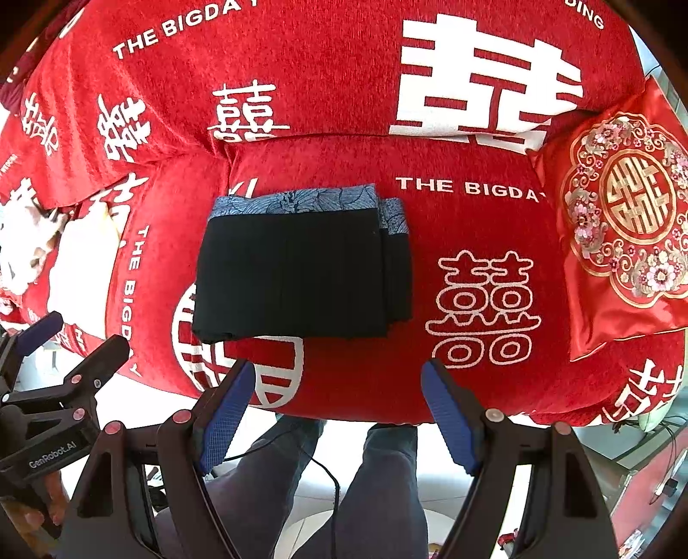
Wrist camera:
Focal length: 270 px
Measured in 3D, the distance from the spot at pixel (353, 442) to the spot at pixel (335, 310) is 687 millimeters.
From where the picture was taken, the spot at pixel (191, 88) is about 339 millimeters away.
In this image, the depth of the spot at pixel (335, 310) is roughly 302 millimeters.
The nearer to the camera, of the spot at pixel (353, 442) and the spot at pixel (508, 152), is the spot at pixel (508, 152).
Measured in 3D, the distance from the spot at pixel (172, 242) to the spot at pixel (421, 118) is 523 millimeters.
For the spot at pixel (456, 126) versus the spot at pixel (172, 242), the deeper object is the spot at pixel (172, 242).
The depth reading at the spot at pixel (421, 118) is 366 millimeters.
